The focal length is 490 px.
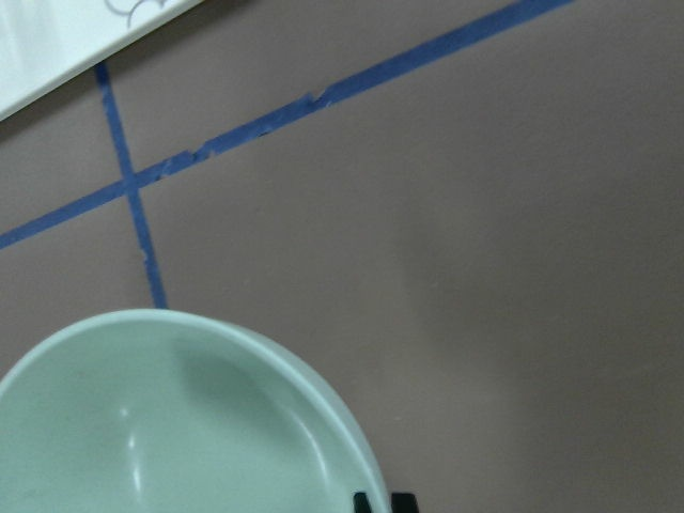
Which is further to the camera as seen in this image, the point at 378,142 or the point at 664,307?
the point at 378,142

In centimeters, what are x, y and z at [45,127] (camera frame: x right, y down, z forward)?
(-19.7, -8.4, 32.6)

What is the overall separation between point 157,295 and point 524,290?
0.205 meters

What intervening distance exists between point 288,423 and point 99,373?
7.4cm

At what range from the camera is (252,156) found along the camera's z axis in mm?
266

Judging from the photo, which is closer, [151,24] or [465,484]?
[465,484]

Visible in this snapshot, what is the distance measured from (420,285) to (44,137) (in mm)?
268

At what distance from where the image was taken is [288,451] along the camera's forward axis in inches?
7.48

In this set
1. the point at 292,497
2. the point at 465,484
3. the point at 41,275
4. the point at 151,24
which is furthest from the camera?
the point at 41,275

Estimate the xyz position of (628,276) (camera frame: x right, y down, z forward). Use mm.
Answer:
(117, 9, 202)

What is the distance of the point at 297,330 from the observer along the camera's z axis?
0.260 meters

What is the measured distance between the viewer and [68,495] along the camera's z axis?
190mm

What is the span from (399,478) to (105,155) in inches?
9.95

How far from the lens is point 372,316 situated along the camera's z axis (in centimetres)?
24.4

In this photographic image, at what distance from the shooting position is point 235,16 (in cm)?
26.7

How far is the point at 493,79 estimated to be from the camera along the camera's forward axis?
0.219 meters

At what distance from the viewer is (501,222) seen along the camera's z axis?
0.220 meters

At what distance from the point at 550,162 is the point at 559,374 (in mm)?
91

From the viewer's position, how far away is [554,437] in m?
0.214

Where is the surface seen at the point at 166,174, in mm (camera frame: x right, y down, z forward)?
(-104, -47, 289)

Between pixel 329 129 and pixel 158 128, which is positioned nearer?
pixel 329 129

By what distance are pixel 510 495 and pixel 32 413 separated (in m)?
0.201

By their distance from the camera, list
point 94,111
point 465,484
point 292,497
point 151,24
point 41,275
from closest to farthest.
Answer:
point 292,497, point 465,484, point 151,24, point 94,111, point 41,275
